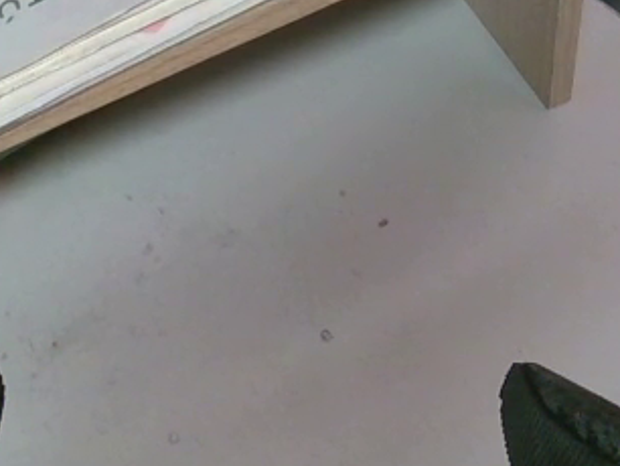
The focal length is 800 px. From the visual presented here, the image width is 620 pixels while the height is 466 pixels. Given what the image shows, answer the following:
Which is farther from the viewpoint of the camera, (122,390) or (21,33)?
(122,390)

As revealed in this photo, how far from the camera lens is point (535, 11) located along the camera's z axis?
35.1cm

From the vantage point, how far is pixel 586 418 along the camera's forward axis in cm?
11.6

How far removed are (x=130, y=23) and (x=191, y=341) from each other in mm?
146

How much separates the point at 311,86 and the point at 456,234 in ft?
0.379

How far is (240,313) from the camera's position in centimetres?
35.6

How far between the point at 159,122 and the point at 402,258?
0.155 m

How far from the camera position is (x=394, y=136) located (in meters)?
0.391

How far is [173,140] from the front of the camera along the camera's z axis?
415 millimetres

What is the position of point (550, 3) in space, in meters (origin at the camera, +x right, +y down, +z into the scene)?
(0.096, -0.092, 0.336)

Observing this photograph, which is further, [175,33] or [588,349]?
[588,349]

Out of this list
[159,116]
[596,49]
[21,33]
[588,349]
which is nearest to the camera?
[21,33]

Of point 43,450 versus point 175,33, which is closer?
point 175,33

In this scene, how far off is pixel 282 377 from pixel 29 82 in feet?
0.511

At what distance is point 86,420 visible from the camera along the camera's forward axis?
1.119 feet

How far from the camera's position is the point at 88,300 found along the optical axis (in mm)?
374

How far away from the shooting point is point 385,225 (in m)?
0.366

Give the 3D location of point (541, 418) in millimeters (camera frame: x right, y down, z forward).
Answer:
(38, 30, 132)

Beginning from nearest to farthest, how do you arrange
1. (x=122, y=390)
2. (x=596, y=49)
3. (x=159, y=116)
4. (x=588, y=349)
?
(x=588, y=349) → (x=122, y=390) → (x=596, y=49) → (x=159, y=116)

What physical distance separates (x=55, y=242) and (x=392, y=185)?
0.168m

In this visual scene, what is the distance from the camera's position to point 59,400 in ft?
1.145

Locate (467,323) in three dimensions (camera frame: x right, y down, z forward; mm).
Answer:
(64, 38, 335)

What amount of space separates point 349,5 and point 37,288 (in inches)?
8.75
